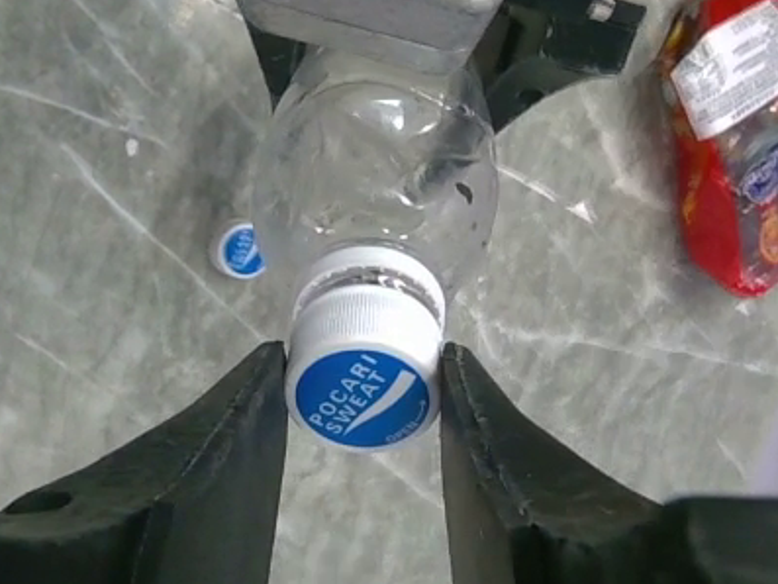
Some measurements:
Question: Treating the image as a 2D array with row 0 at the bottom, is the cap seen at column 363, row 359 in a higher-numbered row than the bottle seen at column 377, row 155?
Answer: no

Question: Which is nearer to bumping into the top border of the picture: the bottle seen at column 377, row 155 or the cap seen at column 363, row 359?
Answer: the bottle

